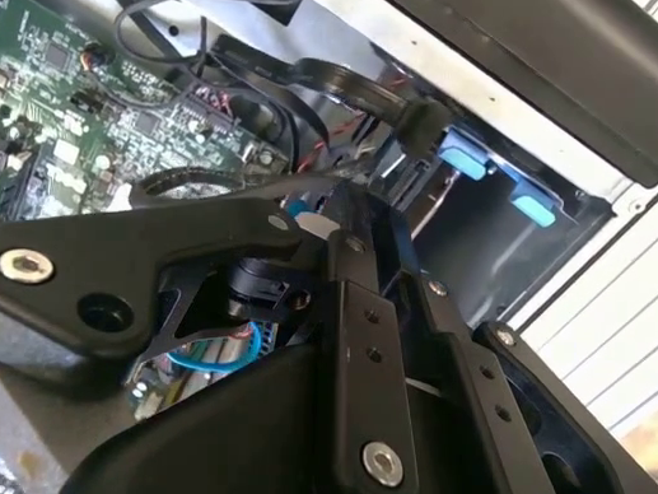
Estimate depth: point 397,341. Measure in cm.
9.2 cm
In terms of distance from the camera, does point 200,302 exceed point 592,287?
no
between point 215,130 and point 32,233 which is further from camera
point 215,130
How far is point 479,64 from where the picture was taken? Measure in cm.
14.1 cm
